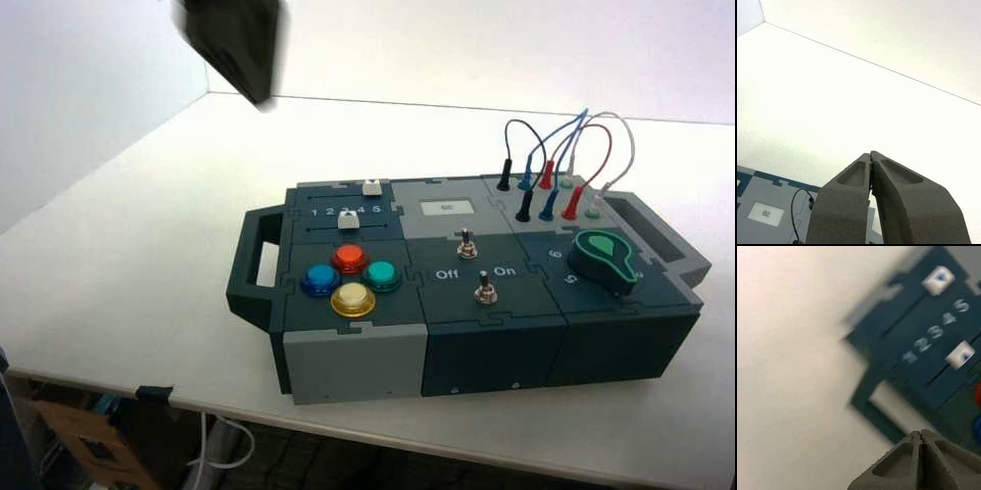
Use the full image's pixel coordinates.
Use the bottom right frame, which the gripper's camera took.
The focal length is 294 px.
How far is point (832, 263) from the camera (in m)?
0.30
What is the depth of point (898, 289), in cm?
23.4
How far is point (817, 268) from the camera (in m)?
0.30
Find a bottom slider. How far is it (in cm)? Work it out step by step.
Position in the image: (959, 353)
Edge pixels: (950, 365), (970, 345)
Apparent size = √((970 − 950)² + (365 − 345)²) = 28 px
Actual size ≈ 2.4 cm
Distance = focal length × actual size / apparent size = 294 × 2.4 / 28 = 25.2 cm
